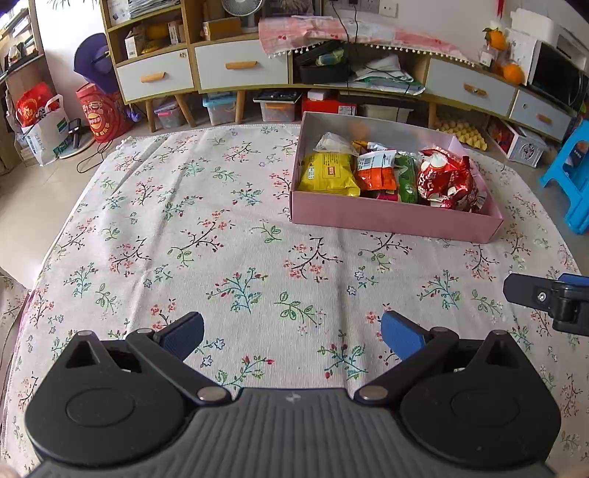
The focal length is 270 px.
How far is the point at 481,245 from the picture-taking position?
279mm

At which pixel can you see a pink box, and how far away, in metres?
[390,219], 0.273 metres

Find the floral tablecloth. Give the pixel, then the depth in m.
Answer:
(183, 228), 0.294 m

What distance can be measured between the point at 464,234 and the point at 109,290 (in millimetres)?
401

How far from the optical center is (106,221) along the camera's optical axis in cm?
30.4

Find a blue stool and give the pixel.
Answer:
[570,172]

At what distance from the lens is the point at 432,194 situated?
0.263m

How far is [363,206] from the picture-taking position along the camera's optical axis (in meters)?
0.264

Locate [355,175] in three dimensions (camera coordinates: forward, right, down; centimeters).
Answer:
(29.3, 7.1, -8.2)

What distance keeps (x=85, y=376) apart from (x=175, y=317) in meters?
0.185

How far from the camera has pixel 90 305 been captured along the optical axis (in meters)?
0.232

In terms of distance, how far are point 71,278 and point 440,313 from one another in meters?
0.410

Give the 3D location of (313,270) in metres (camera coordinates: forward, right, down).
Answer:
(0.257, 0.020, 0.020)

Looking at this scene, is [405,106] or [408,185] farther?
[405,106]

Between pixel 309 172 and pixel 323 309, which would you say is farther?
pixel 309 172

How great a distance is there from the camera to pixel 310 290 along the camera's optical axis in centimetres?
24.4

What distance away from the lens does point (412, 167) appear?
0.294 m

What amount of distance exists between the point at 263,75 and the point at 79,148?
1.111 m

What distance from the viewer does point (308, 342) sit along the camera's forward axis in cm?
21.4

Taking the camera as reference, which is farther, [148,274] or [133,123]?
[133,123]
